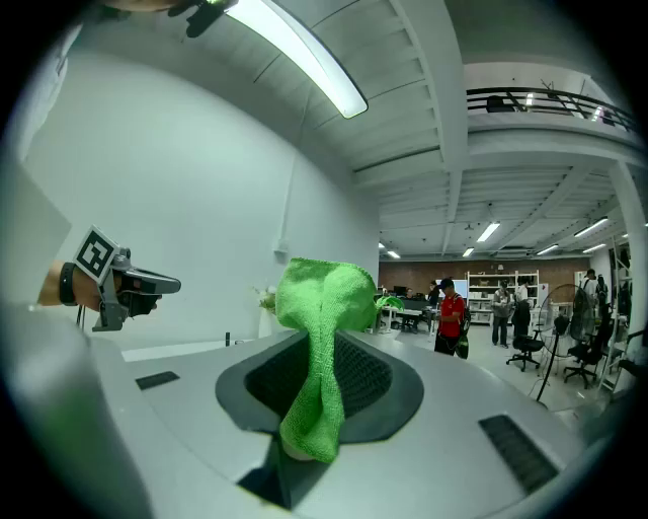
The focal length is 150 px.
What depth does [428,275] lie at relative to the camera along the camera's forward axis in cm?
431.6

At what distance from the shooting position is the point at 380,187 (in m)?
2.208

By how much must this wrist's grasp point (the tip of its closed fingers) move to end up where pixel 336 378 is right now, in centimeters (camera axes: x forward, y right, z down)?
(-1.3, 1.6, 3.4)

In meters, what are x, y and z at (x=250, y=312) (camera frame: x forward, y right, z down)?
(0.824, -0.432, 0.325)

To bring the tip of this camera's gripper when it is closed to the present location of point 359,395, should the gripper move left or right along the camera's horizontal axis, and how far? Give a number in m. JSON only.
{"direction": "right", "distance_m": 0.027}

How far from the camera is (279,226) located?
100.8 centimetres

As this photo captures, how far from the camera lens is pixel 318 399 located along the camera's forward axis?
0.304 ft

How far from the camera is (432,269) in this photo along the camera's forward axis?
426.4 cm

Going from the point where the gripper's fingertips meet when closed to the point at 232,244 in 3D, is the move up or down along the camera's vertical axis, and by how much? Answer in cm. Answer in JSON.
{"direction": "up", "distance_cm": 12.3}

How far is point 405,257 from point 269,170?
16.218 ft

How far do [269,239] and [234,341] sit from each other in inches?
25.38

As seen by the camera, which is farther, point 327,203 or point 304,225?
point 327,203

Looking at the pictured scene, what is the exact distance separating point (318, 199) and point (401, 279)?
453.4cm

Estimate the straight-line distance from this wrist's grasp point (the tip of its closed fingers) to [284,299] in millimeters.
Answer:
36

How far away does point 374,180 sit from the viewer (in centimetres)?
175.8

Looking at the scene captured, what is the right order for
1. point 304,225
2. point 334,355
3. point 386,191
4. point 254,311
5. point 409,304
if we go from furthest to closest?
1. point 409,304
2. point 386,191
3. point 304,225
4. point 254,311
5. point 334,355

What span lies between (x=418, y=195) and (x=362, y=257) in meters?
1.488

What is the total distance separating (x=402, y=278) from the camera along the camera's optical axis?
477.1 cm

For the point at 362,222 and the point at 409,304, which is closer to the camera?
the point at 362,222

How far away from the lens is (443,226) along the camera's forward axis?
9.876 ft

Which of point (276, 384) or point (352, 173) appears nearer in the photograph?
point (276, 384)

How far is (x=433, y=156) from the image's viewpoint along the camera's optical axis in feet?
4.195

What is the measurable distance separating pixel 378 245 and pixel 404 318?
2.784m

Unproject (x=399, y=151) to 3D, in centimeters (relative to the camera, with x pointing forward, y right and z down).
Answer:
(142.2, 85.4, -119.9)

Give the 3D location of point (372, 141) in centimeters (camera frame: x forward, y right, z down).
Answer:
(136.6, 51.7, -124.4)

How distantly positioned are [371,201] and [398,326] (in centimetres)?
369.8

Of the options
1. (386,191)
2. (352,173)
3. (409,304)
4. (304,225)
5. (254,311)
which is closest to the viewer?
(254,311)
